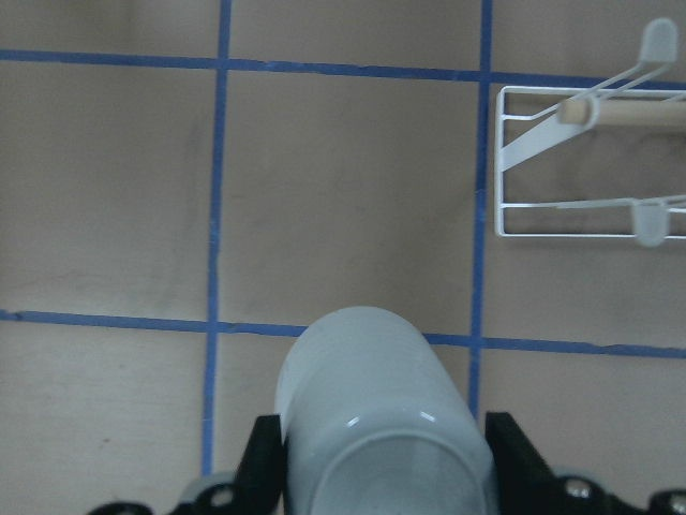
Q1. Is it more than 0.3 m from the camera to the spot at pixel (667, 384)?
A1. yes

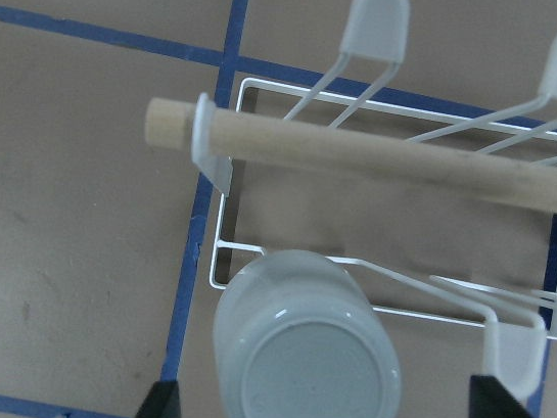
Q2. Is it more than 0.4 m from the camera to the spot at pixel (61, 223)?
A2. no

